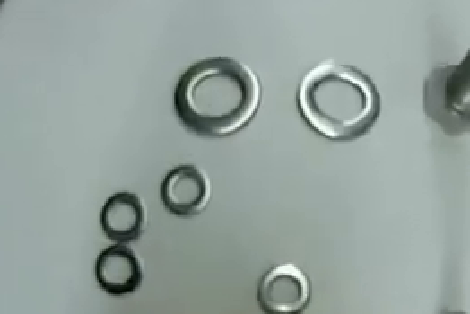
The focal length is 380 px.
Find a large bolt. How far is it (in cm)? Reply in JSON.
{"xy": [456, 92], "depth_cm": 14.2}
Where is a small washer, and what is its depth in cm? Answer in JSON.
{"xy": [286, 271], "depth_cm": 13.4}
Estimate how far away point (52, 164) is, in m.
0.147
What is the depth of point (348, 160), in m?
0.149
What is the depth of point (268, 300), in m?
0.131
